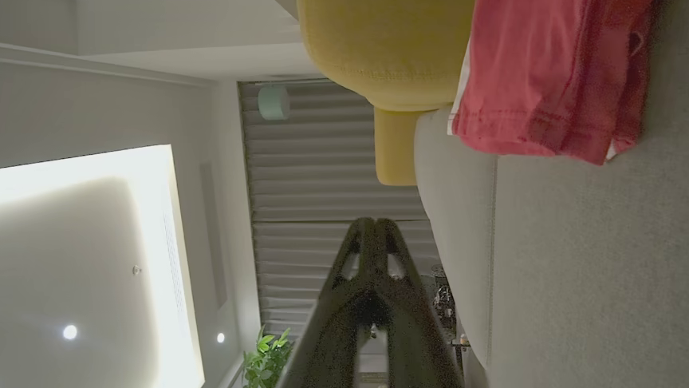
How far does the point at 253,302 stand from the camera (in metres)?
4.352

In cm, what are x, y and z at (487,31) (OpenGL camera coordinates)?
(9.3, 10.6, -25.1)

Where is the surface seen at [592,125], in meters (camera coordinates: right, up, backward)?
(0.123, 0.034, -0.187)

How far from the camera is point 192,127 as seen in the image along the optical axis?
3608 millimetres

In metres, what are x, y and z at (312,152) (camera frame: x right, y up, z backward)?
(-0.325, 0.426, -4.058)

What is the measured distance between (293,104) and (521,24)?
12.811 feet

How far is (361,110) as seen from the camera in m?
3.904

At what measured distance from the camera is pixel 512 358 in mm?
399

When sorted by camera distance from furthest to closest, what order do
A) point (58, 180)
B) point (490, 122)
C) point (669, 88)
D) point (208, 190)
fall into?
point (208, 190) > point (58, 180) > point (490, 122) > point (669, 88)

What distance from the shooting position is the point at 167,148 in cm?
307.7

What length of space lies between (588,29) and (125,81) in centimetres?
311.0

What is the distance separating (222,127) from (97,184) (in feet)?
5.629

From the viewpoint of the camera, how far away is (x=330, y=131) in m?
3.990

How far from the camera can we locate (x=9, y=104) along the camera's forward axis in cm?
196.2

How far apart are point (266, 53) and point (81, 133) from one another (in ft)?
3.973

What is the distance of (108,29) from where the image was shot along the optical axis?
2067 mm

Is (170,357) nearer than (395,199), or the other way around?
(170,357)

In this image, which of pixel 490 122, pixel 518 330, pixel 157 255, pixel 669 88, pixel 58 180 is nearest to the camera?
pixel 669 88

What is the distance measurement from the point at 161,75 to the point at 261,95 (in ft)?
2.616

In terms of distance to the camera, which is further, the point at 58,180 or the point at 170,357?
the point at 170,357

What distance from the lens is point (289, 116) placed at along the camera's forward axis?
13.183ft

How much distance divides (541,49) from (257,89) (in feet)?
13.186
